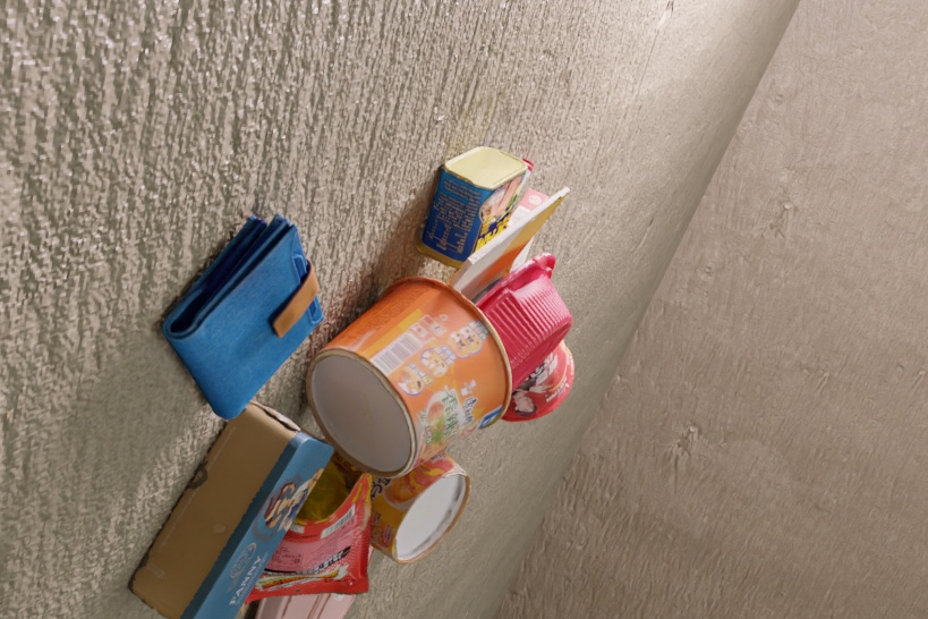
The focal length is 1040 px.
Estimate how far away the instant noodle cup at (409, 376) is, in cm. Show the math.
Edge pixels: (336, 451), (486, 316)
True size ≈ 16.7 cm
Apparent size = √((486 − 336)² + (451 − 316)²) = 202 px
Distance from the camera = focal length × true size / apparent size = 1040 × 16.7 / 202 = 86.0 cm
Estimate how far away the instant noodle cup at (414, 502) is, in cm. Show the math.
Edge pixels: (421, 464), (420, 559)
True size ≈ 9.3 cm
Apparent size = √((421 − 420)² + (559 − 464)²) = 95 px
Distance from the camera = focal length × true size / apparent size = 1040 × 9.3 / 95 = 101.8 cm
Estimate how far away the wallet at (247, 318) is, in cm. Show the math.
Edge pixels: (300, 237), (185, 369)
True size ≈ 11.3 cm
Apparent size = √((300 − 185)² + (369 − 237)²) = 175 px
Distance from the camera = focal length × true size / apparent size = 1040 × 11.3 / 175 = 67.2 cm
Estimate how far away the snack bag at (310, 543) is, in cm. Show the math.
Edge pixels: (336, 455), (248, 603)
True size ≈ 15.5 cm
Apparent size = √((336 − 248)² + (603 − 455)²) = 172 px
Distance from the camera = focal length × true size / apparent size = 1040 × 15.5 / 172 = 93.7 cm
